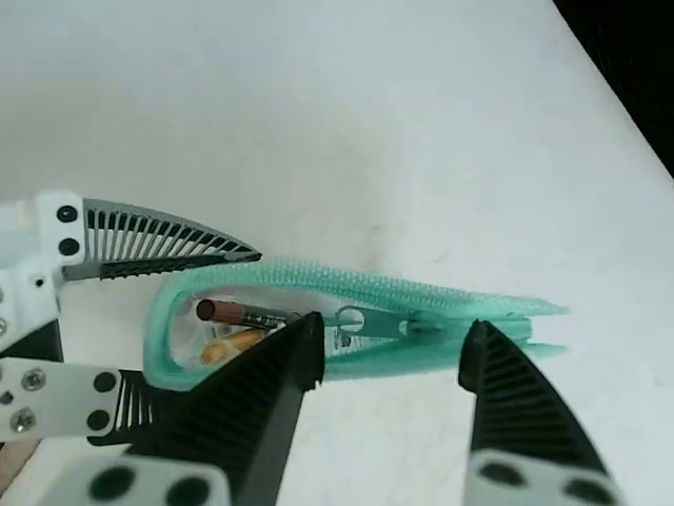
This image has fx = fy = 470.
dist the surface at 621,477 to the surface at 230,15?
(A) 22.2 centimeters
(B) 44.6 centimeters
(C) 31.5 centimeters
B
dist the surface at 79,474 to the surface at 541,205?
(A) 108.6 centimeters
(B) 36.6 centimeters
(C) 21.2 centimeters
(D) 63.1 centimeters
B
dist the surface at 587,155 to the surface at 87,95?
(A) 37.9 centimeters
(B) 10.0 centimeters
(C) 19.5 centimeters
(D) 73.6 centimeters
A
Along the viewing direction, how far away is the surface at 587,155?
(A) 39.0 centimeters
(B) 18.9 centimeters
A
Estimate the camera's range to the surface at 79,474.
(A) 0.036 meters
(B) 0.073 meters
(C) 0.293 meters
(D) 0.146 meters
B
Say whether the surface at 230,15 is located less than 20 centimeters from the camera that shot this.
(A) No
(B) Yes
A
